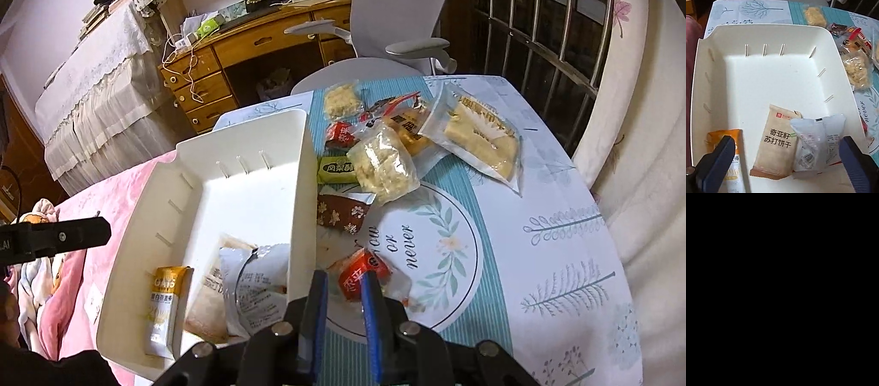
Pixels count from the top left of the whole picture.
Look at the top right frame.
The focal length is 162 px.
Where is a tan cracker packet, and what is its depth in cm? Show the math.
Pixel: (775, 143)
Edges: (761, 140), (796, 149)
Span in the image = sqrt((796 - 761)^2 + (149 - 140)^2) = 36 px
Actual span ≈ 6.0 cm
Distance = focal length * actual span / span in the image = 162 * 6.0 / 36 = 27.0 cm
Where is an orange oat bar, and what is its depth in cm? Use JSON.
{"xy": [736, 170], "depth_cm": 22.2}
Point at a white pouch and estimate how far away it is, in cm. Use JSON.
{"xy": [812, 141], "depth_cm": 22.6}
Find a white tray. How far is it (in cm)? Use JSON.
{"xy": [702, 86], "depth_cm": 23.4}
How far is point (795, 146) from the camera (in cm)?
26.3
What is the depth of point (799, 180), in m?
0.252
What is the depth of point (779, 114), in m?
0.282
